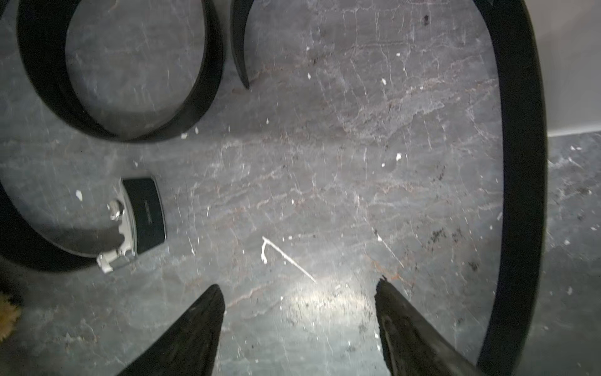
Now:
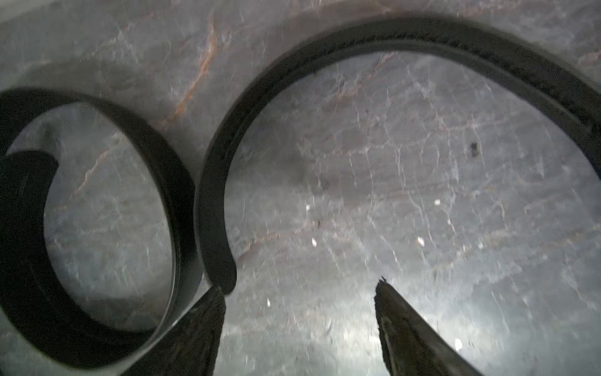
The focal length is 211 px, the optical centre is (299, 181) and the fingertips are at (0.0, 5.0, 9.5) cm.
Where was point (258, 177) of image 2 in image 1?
[273, 20]
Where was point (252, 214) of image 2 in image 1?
[263, 49]
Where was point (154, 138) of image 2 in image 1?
out of view
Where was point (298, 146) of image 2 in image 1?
[306, 0]
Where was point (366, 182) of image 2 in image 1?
[352, 34]
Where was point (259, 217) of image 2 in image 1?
[268, 52]
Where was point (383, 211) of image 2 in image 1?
[361, 57]
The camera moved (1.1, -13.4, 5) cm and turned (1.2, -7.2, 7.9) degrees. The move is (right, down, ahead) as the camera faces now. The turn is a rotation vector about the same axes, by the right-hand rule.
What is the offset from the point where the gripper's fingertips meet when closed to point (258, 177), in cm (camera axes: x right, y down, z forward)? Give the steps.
Same point in image 1: (273, 20)
Lens distortion: small, but non-square pixels can throw off triangulation
Depth by eye ≈ 15.6 cm
Right of the camera = (x - centre x) × depth / focal length = (258 - 299) × 15.6 / 211 = -3.0 cm
Down from the camera = (y - centre y) × depth / focal length = (177 - 181) × 15.6 / 211 = -0.3 cm
From the fingertips = (right, down, depth) - fingertips = (-3.0, -0.3, 15.6) - (0.0, 5.0, 9.5) = (-3.0, -5.3, 6.1) cm
Between the fingers? no
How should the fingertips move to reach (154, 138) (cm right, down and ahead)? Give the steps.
Same point in image 1: out of view, so can't triangulate
Depth by eye ≈ 15.5 cm
Right of the camera ≈ -10.7 cm
Down from the camera ≈ -3.0 cm
From the fingertips = (right, down, depth) - fingertips = (-10.7, -3.0, 15.5) - (0.0, 5.0, 9.5) = (-10.7, -8.0, 6.0) cm
Between the fingers? no
